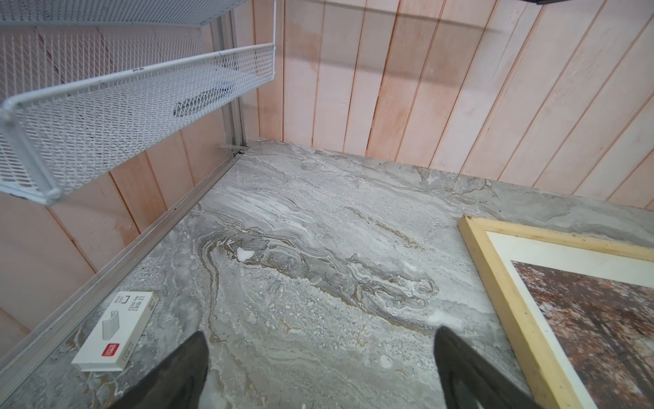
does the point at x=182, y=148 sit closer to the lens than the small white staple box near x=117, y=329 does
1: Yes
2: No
2
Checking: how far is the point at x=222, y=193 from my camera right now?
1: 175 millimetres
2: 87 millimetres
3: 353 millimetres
3
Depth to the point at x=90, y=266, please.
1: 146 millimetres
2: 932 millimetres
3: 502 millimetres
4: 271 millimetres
4
